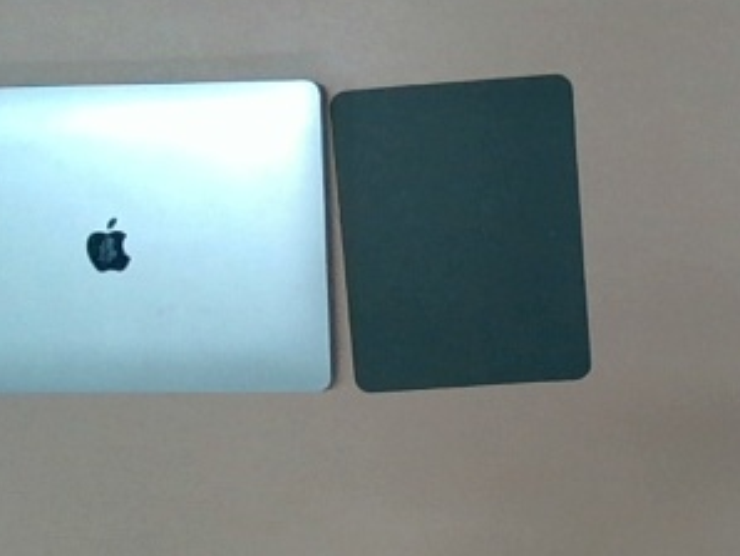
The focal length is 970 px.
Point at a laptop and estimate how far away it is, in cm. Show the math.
Location: (98, 237)
Edges: (102, 87), (110, 390)
Apparent span = sqrt((110 - 102)**2 + (390 - 87)**2) = 303 px
Actual span ~ 20.9 cm
Depth = focal length * actual span / apparent span = 970 * 20.9 / 303 = 66.9 cm
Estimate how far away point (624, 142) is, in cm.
65.0
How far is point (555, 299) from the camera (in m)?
0.660
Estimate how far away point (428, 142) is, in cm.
65.1
